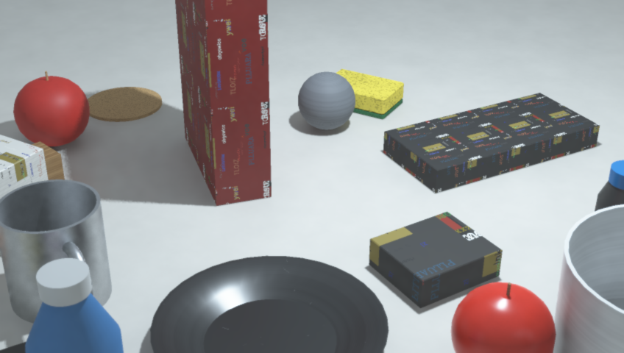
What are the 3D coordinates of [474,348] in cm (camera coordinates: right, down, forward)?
(11.7, 12.4, 64.9)

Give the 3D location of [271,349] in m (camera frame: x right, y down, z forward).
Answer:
(-0.031, 0.136, 0.707)

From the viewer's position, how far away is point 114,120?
3.497 ft

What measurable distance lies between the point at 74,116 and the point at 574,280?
576 millimetres

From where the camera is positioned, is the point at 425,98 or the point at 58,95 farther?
the point at 425,98

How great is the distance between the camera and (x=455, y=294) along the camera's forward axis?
0.776 meters

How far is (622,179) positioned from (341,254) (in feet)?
0.832

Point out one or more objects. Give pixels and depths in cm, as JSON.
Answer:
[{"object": "sponge", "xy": [374, 93], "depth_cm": 107.3}, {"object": "box", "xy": [434, 258], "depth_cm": 77.2}]

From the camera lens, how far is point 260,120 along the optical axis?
0.870m

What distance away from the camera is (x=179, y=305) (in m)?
0.735

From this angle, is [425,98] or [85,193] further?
[425,98]

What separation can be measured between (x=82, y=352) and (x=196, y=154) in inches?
18.18

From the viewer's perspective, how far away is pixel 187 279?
2.491 ft

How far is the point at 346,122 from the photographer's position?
3.504 feet

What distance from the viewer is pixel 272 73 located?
1.196m

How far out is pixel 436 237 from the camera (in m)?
0.800

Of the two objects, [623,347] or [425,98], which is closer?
[623,347]

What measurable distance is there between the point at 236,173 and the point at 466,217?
0.757 feet
